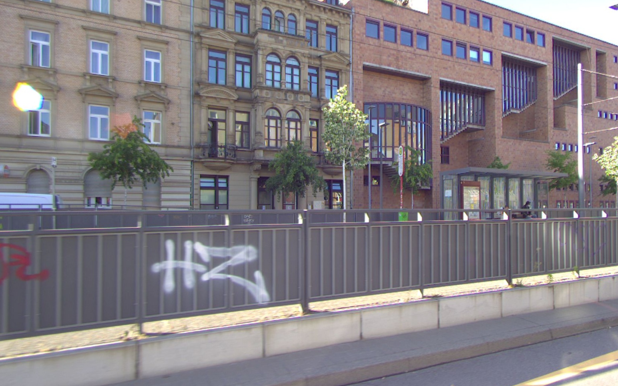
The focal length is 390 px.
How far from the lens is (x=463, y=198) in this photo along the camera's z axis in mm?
19454

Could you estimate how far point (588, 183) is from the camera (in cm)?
4578

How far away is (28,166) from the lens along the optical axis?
2319 cm

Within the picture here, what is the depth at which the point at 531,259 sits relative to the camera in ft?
16.5

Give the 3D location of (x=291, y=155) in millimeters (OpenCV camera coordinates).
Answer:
(-1142, -2363, 25732)

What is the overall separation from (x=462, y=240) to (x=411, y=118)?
29.9 meters

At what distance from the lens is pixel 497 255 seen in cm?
490

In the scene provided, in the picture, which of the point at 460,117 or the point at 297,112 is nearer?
the point at 297,112

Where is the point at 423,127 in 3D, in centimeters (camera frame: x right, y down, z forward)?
(1007, -549, 3406)

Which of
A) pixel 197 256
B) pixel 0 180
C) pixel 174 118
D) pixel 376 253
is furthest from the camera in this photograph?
pixel 174 118

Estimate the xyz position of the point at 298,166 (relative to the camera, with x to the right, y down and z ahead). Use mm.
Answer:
(-675, -1616, 25574)

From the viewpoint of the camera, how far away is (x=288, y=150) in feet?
83.8

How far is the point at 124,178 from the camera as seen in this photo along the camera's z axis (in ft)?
73.0

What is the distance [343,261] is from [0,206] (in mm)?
14324

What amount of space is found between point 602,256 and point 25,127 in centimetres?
2750

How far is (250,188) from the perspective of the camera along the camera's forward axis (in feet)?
92.4

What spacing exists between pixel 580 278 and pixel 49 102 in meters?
27.0

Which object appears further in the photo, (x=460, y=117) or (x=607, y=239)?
(x=460, y=117)

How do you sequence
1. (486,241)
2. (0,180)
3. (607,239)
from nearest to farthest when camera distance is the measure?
(486,241), (607,239), (0,180)

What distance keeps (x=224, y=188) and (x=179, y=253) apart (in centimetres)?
2523

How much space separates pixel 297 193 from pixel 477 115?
2212 centimetres

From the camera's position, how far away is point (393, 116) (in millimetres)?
32347

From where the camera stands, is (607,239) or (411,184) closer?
(607,239)
